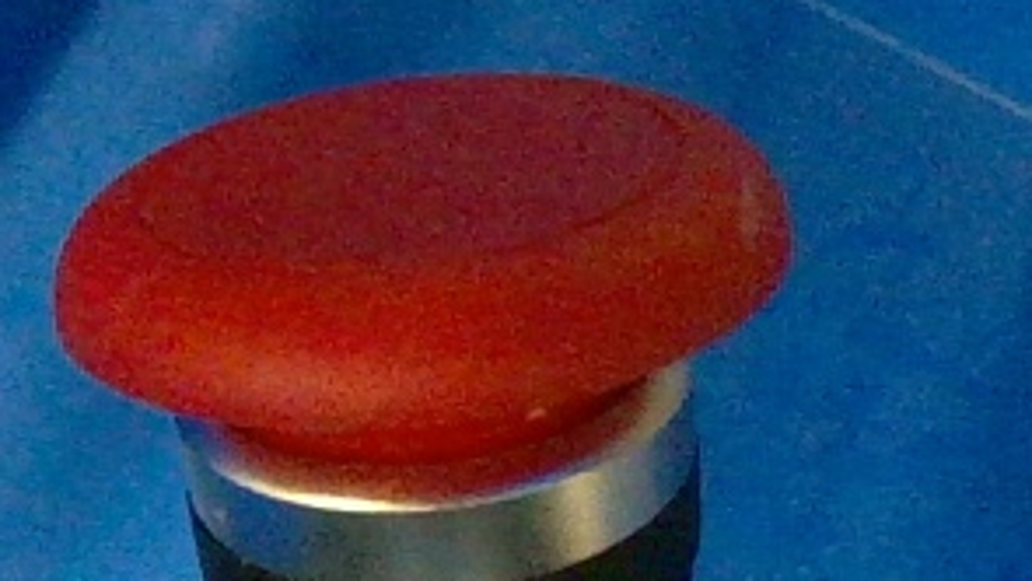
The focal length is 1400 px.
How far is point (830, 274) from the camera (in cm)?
28.9
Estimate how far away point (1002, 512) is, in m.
0.274
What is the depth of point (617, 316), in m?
0.067
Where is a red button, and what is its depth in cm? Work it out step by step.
Location: (418, 267)
Edge pixels: (62, 329), (783, 208)
Size in pixels = sqrt((783 - 62)^2 + (329 - 208)^2) = 731 px
Physical size: about 3.9 cm
Depth = focal length * physical size / size in pixels = 1400 * 3.9 / 731 = 7.5 cm
